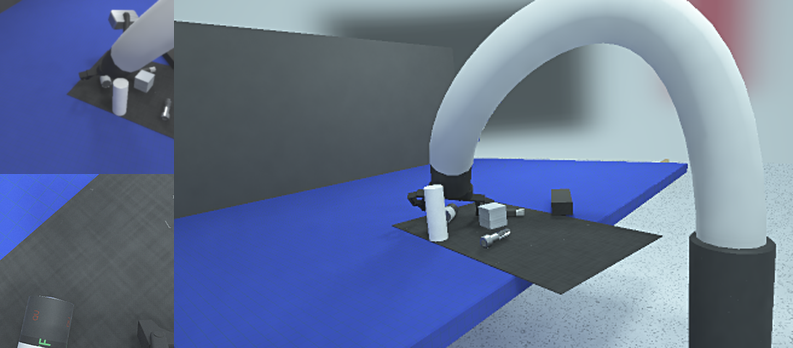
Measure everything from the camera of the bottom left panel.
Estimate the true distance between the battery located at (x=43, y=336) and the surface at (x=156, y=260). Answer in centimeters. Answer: 8
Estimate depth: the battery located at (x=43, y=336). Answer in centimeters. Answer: 12
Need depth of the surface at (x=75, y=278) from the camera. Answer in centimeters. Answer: 16
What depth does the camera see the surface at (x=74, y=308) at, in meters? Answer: 0.15
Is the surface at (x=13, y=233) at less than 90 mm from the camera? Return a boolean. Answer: false
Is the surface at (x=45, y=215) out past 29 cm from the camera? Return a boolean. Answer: false
